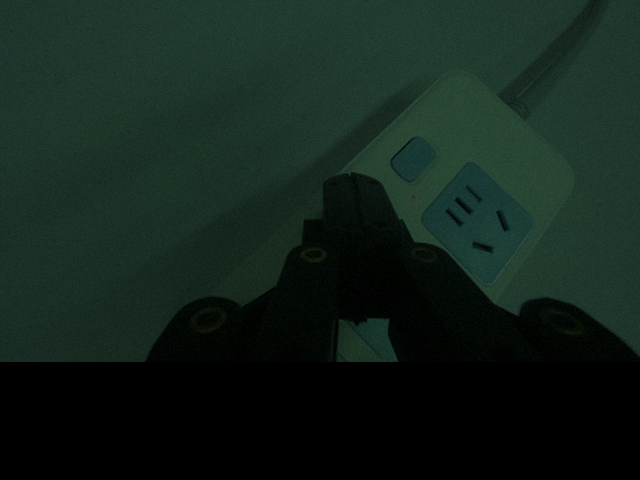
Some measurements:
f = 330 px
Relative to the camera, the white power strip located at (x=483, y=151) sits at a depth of 13 centimetres.
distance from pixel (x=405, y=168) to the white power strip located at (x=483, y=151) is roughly 4 centimetres
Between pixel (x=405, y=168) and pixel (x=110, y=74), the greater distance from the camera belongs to pixel (x=110, y=74).
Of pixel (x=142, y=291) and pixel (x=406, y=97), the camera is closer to pixel (x=142, y=291).
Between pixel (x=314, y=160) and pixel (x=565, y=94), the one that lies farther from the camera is pixel (x=565, y=94).
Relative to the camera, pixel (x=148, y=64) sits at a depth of 15 centimetres.
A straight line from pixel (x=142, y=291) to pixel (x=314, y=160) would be 9 centimetres long.
